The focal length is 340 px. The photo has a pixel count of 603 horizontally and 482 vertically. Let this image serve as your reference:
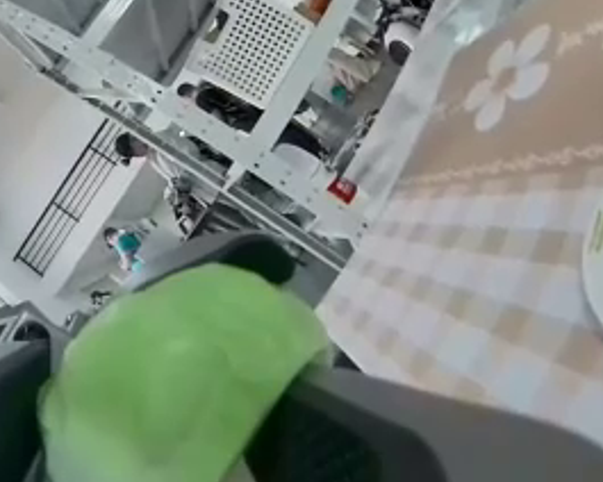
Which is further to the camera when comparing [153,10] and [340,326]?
[153,10]

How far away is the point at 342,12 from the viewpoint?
70.4 cm

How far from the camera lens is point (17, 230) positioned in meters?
5.225

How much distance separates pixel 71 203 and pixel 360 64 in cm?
567.8

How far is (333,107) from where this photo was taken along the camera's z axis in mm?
4925

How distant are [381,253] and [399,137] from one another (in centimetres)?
56.0

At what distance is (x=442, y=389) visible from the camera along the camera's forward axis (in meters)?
0.337

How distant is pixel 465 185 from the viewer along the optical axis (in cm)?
48.3

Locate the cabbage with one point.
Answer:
[158, 405]

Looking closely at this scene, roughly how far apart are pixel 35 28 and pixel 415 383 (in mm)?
925

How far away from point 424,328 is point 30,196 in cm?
720.7

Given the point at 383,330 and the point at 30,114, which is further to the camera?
the point at 30,114

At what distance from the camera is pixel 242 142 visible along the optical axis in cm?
65.0

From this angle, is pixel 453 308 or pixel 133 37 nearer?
pixel 453 308

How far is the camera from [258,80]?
73.2 centimetres

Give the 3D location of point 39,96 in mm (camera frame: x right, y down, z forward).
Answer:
(-4830, -2769, 4845)

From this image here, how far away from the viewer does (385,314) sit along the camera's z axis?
0.491m

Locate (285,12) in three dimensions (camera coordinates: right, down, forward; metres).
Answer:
(0.000, -0.485, 0.668)
